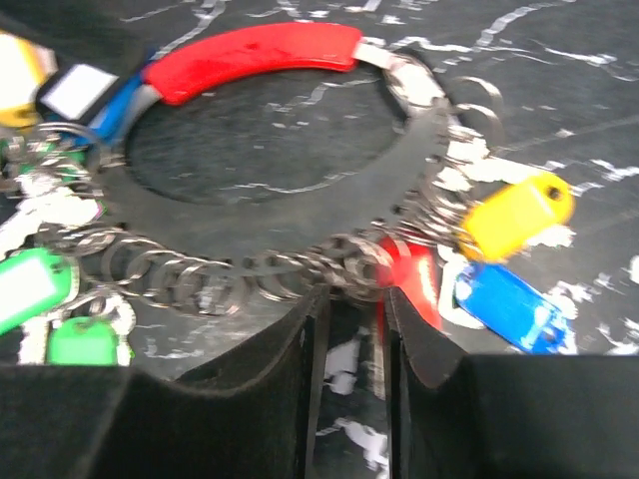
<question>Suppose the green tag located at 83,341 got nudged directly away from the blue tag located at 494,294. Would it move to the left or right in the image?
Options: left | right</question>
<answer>left</answer>
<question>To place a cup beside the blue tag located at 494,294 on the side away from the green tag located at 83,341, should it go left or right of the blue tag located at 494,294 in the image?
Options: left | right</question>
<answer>right</answer>
